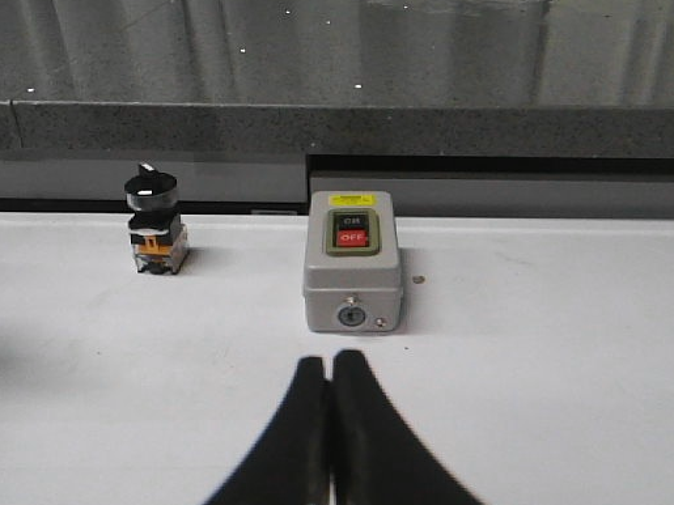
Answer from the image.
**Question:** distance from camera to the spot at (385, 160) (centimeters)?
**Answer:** 51.4 cm or so.

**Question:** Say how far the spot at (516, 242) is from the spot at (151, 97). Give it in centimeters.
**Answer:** Around 29.9 cm.

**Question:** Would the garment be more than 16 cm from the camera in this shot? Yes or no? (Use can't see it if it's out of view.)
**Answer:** can't see it

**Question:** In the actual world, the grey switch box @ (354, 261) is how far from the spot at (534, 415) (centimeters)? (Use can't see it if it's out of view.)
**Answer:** Approximately 12.7 cm.

